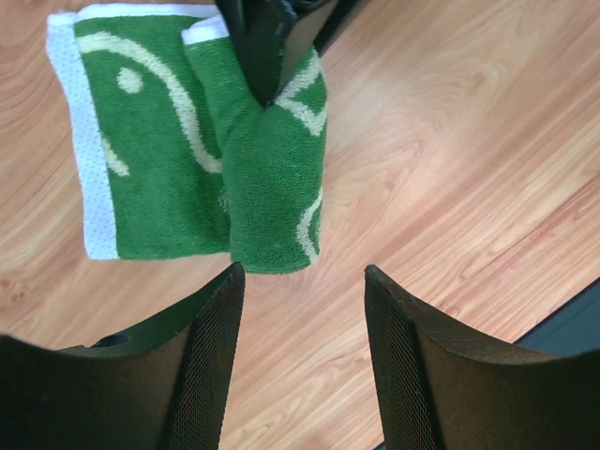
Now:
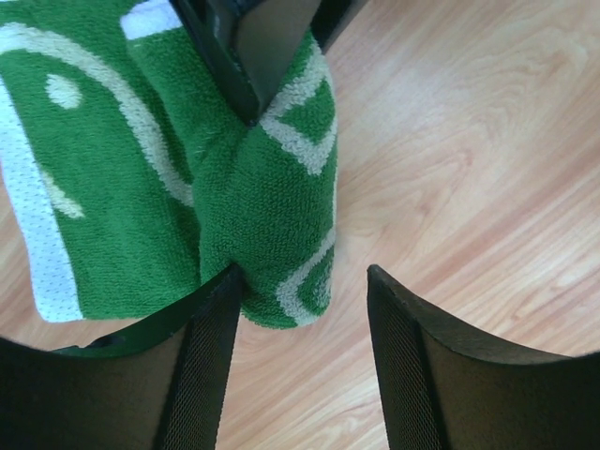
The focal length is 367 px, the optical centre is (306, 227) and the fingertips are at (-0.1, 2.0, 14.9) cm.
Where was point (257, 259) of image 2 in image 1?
[278, 200]
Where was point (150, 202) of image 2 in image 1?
[182, 163]
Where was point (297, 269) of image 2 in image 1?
[305, 211]
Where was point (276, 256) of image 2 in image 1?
[293, 199]
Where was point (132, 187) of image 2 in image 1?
[170, 152]
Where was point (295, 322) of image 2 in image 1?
[309, 261]
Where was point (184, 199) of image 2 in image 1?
[205, 165]
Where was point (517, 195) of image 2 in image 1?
[458, 176]
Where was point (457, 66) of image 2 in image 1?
[410, 79]
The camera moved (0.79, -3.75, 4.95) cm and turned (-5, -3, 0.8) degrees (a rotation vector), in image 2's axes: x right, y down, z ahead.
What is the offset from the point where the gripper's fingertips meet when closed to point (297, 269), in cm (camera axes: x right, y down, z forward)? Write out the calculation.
Same point in image 1: (305, 211)
Lens distortion: small
With the camera's turn undone = (305, 211) rotated by (5, 3, -0.8) degrees = (324, 179)
Parallax in y = 179 - 269 = -90 px
Pixels from centre = 179 - 227 = -48 px
Depth = (focal length * move down - pixels from centre * move ahead) / parallax = (367 * (-3.75) - (-48) * 4.95) / (-90) = (-1376.25 - (-237.6)) / (-90) = -1138.65 / (-90) = 12.7 cm
Right of the camera = (x - centre x) * depth / focal length = (297 - 306) * 12.7 / 367 = -0.3 cm
Down from the camera = (y - centre y) * depth / focal length = (269 - 227) * 12.7 / 367 = 1.5 cm
From the fingertips = (right, down, depth) - fingertips = (-0.3, 1.5, 12.7) - (-0.1, 2.0, 14.9) = (-0.2, -0.5, -2.2) cm
Between the fingers? no
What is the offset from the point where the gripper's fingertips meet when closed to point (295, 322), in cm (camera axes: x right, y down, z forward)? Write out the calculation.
Same point in image 1: (309, 261)
Lens distortion: small
With the camera's turn undone = (309, 261) rotated by (5, 3, -0.8) degrees = (328, 229)
Parallax in y = 229 - 322 = -93 px
Pixels from centre = 229 - 227 = 2 px
Depth = (focal length * move down - pixels from centre * move ahead) / parallax = (367 * (-3.75) - 2 * 4.95) / (-93) = (-1376.25 - 9.9) / (-93) = -1386.15 / (-93) = 14.9 cm
Right of the camera = (x - centre x) * depth / focal length = (295 - 306) * 14.9 / 367 = -0.4 cm
Down from the camera = (y - centre y) * depth / focal length = (322 - 227) * 14.9 / 367 = 3.9 cm
From the fingertips = (right, down, depth) - fingertips = (-0.4, 3.9, 14.9) - (-0.1, 2.0, 14.9) = (-0.3, 1.9, 0.0) cm
Between the fingers? maybe
